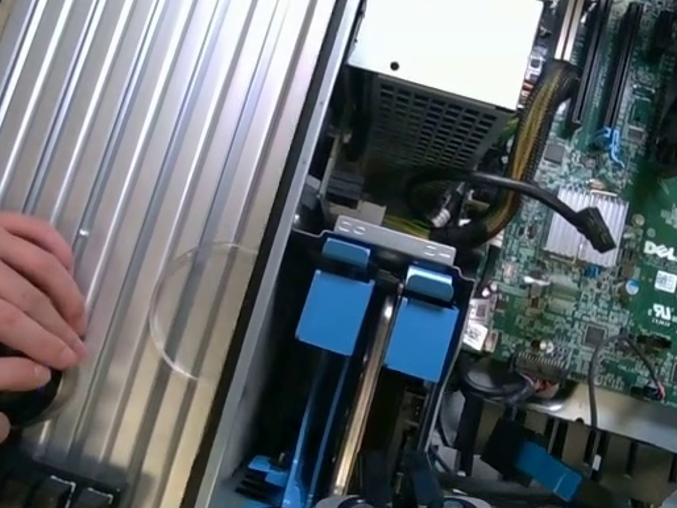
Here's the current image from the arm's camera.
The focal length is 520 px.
### What's the distance from my viewpoint to the spot at <528, 200>? [cm]
32 centimeters

### What's the distance from my viewpoint to the perforated grey steel power-supply box at <444, 75>? [cm]
18 centimeters

### What's the distance from my viewpoint to the spot at <178, 271>? [cm]
35 centimeters

### What's the distance from my viewpoint to the spot at <382, 252>? [cm]
19 centimeters

